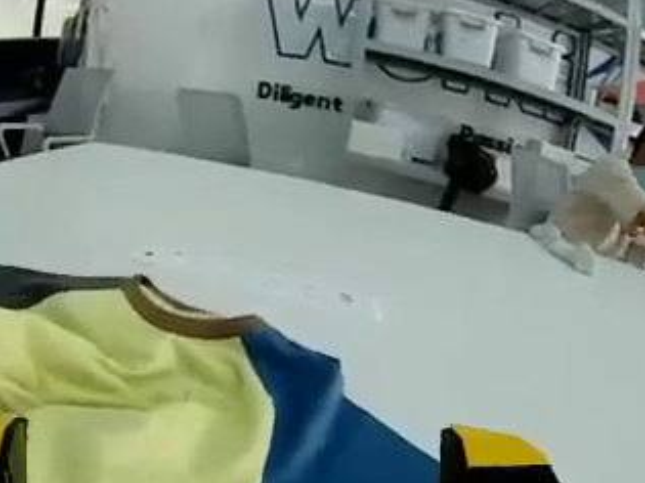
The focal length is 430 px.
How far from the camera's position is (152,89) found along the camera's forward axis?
2402mm

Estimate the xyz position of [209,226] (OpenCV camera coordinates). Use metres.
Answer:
(-0.160, -0.022, 0.602)

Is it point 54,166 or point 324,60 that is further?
point 324,60

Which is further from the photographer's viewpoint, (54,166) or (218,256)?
(54,166)

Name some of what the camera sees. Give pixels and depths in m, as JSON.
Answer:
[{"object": "brown collar", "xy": [185, 314], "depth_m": 0.350}]

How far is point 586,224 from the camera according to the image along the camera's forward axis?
3.770 ft

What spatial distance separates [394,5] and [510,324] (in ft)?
5.997

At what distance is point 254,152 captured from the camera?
8.723 ft

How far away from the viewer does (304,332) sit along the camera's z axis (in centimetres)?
39.3

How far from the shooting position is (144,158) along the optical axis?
0.931m

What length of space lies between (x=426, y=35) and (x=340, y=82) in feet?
2.346

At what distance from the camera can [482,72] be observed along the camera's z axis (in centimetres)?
184.3

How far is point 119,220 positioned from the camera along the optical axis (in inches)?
21.47

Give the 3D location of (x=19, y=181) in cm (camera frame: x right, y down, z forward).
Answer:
(-52.1, -10.7, 61.3)

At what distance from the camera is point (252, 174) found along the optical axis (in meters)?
0.976

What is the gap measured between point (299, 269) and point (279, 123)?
7.295ft

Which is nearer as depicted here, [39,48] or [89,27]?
[89,27]

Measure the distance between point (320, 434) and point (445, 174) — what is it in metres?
1.927
